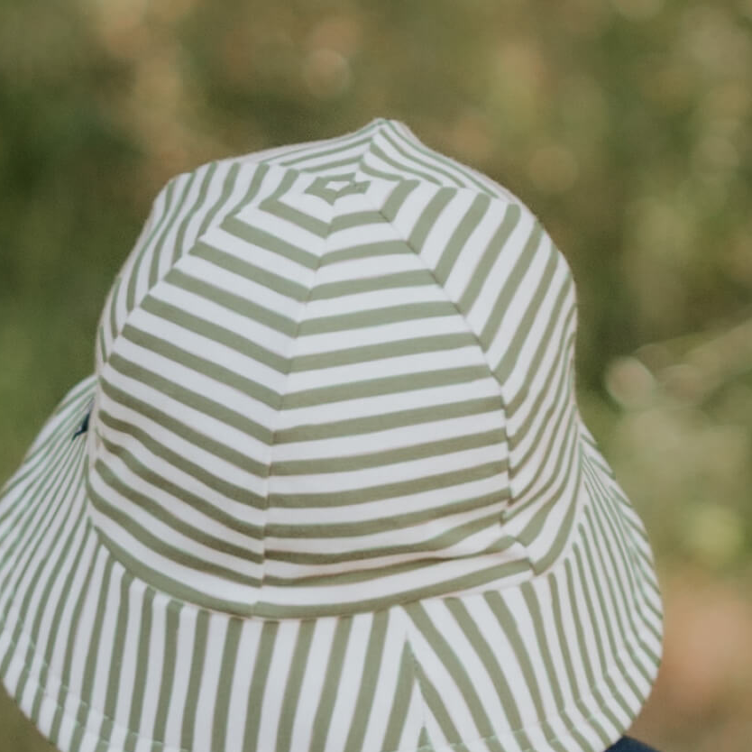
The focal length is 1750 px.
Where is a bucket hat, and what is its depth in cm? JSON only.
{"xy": [325, 503], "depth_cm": 61.4}
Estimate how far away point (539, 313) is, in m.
0.649
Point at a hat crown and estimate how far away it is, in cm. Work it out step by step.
Pixel: (337, 385)
Edges: (92, 501), (567, 276)
Span in the image = sqrt((567 - 92)^2 + (501 - 276)^2) = 526 px
True span ≈ 18.8 cm
Depth = focal length * true span / span in the image = 1750 * 18.8 / 526 = 62.5 cm
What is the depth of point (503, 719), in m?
0.642
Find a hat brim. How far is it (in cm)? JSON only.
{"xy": [311, 673], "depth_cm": 62.7}
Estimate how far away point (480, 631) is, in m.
0.639
